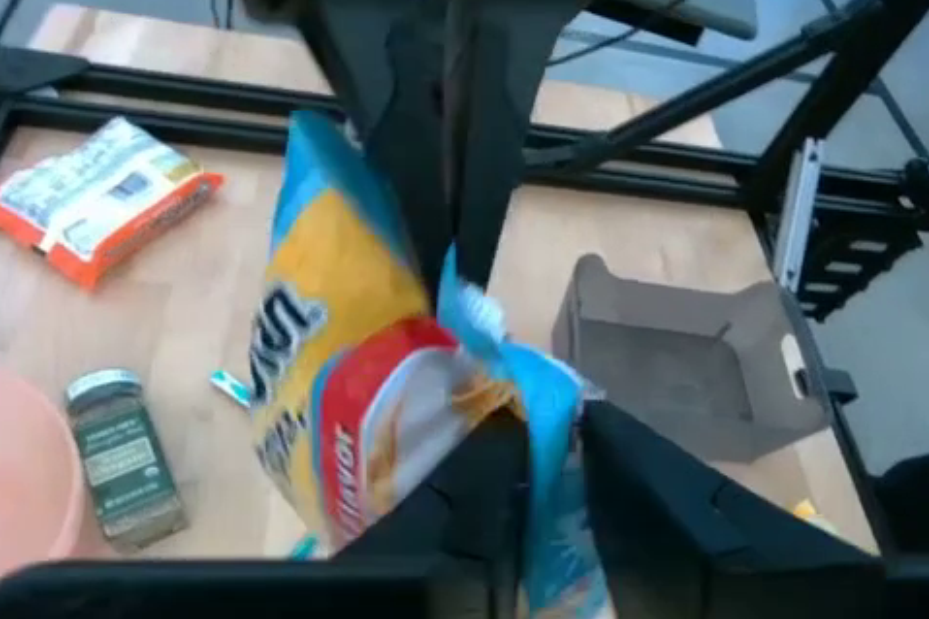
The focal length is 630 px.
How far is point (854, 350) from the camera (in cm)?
178.0
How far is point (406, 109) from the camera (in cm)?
11.3
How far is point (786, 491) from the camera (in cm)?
50.9
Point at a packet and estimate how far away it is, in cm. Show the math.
Position in the image: (84, 206)
Edge pixels: (66, 154), (139, 247)
Span in pixels = √((139 − 66)² + (247 − 154)²) = 118 px
Real span ≈ 9.8 cm
Distance from the camera = focal length × real span ÷ span in pixels = 630 × 9.8 ÷ 118 = 52.3 cm
